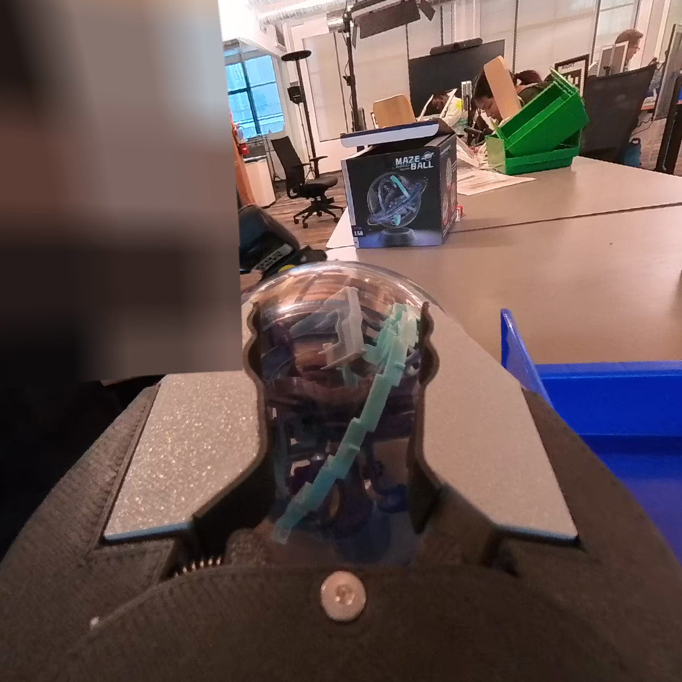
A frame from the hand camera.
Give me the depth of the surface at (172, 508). Maybe 64 mm.
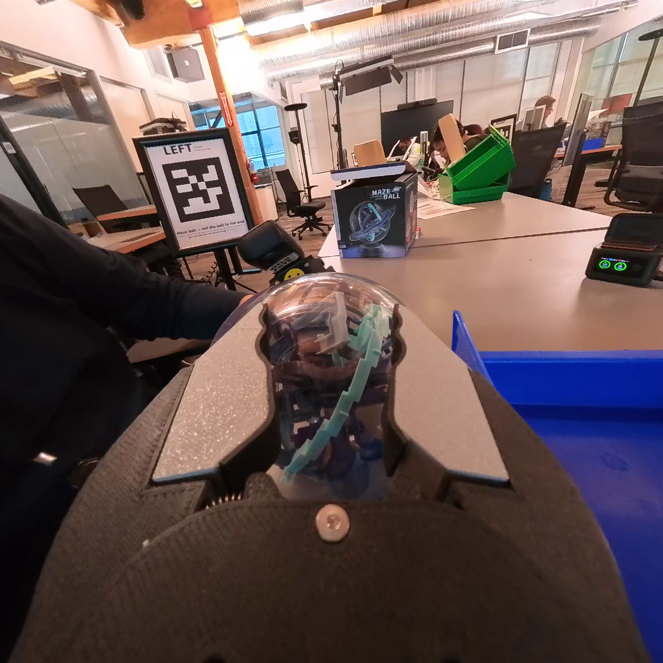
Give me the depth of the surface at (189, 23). Maybe 4034 mm.
